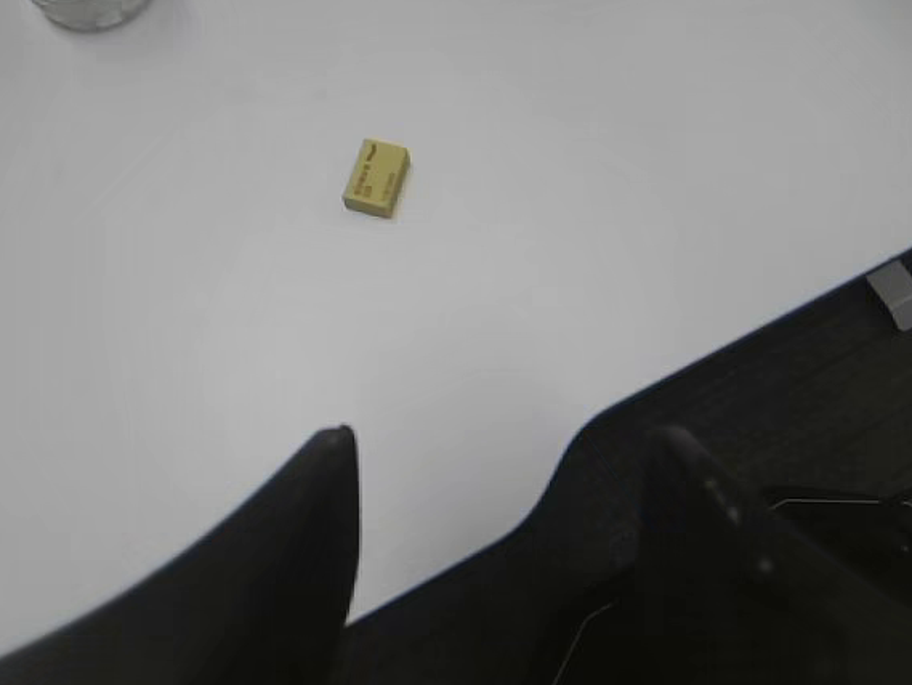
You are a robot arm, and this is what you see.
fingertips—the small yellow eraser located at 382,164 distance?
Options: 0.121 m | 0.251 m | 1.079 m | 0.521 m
0.251 m
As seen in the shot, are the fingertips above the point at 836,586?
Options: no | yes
yes
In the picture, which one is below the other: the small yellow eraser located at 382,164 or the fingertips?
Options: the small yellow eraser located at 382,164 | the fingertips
the fingertips
